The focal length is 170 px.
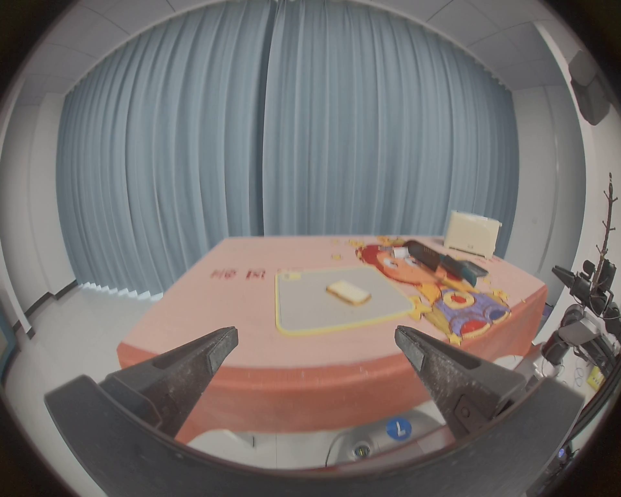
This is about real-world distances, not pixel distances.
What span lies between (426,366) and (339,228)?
1227mm

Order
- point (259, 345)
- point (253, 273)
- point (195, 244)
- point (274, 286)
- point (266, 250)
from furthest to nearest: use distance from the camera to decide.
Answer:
point (195, 244), point (266, 250), point (253, 273), point (274, 286), point (259, 345)

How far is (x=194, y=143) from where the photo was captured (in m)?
0.923

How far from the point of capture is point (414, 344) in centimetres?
7.1

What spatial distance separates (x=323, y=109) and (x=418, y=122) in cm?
79.3

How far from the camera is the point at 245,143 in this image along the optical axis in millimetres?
961

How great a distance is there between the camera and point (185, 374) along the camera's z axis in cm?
4.8

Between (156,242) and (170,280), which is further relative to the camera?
(170,280)

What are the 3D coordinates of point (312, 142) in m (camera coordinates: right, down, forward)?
(0.019, -0.730, 1.054)

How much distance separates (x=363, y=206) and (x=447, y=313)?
3.472 ft

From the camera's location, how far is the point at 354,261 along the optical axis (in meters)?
0.486

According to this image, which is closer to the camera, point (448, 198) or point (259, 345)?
point (259, 345)

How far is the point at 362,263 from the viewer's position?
473 millimetres

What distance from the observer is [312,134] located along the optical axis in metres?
1.033

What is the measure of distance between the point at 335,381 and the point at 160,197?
1554mm

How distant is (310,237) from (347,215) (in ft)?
2.020

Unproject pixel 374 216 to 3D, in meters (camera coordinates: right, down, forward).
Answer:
(0.495, -0.248, 1.242)

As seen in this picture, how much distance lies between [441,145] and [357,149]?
83.4 centimetres

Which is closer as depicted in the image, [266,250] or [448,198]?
[266,250]

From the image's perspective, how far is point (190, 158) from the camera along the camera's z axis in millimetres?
963

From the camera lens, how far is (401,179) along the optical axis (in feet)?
3.761

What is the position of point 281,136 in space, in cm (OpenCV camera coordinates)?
(-19.1, -75.6, 100.9)

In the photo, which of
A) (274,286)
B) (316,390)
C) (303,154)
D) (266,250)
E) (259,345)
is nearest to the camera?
(316,390)
